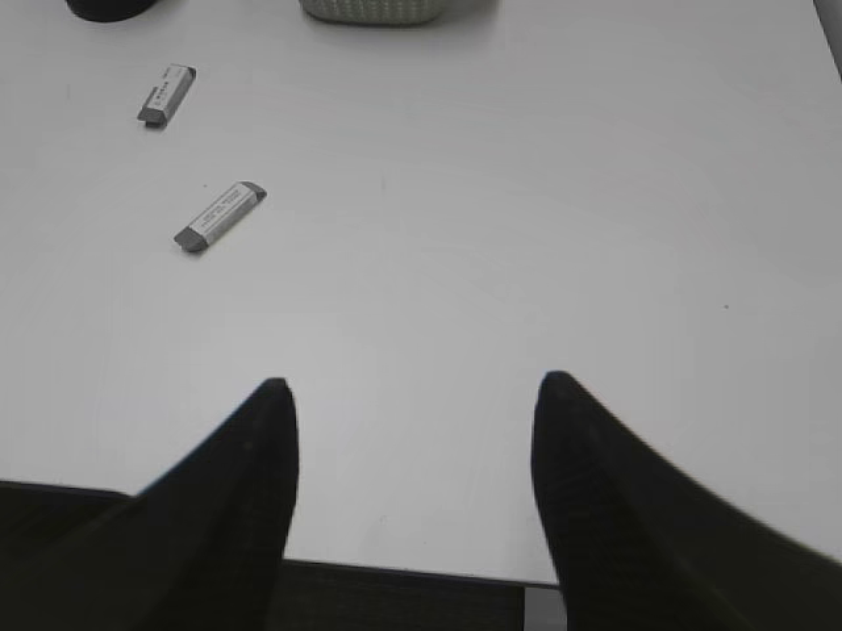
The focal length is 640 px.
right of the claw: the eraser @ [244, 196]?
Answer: no
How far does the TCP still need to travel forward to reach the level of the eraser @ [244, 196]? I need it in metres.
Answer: Something like 0.303 metres.
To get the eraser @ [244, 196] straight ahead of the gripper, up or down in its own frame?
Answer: The gripper should go down.
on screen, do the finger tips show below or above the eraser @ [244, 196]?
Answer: In the picture, the finger tips are below the eraser @ [244, 196].
